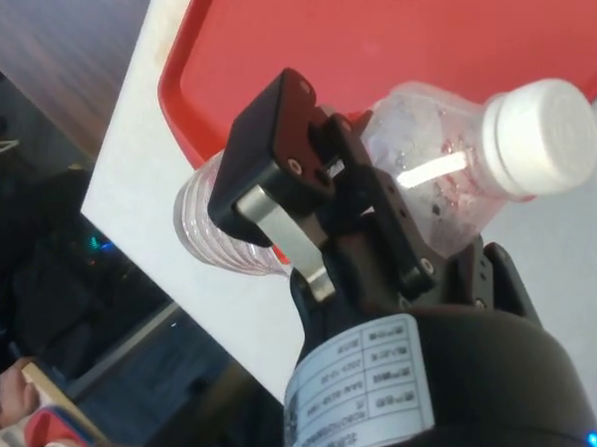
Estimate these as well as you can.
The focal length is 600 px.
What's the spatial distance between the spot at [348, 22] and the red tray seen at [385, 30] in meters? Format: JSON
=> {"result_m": 0.028}
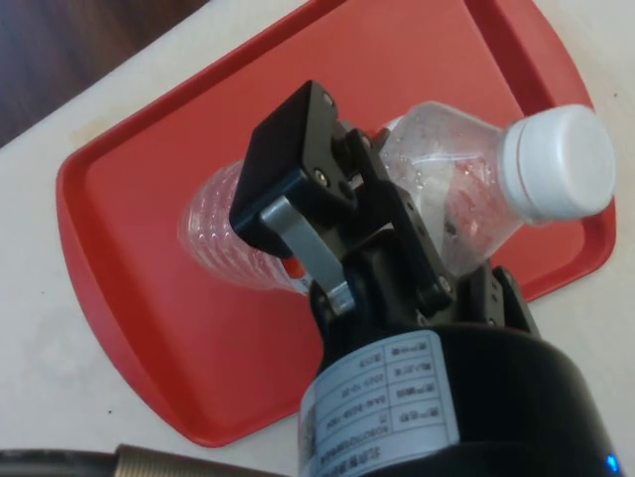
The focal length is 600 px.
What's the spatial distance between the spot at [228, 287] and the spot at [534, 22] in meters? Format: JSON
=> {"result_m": 0.287}
